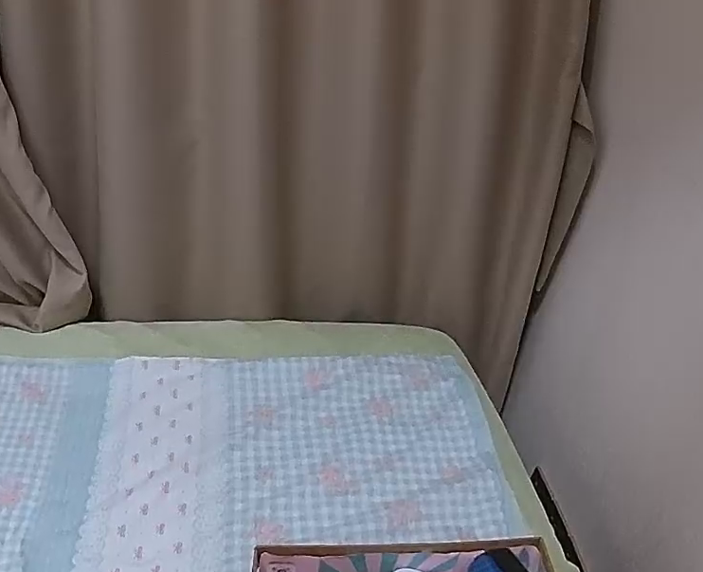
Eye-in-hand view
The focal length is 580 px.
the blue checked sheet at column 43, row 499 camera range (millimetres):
630
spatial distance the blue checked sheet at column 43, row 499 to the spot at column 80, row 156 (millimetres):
561
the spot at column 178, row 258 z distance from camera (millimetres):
1027
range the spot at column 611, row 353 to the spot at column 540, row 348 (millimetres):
216
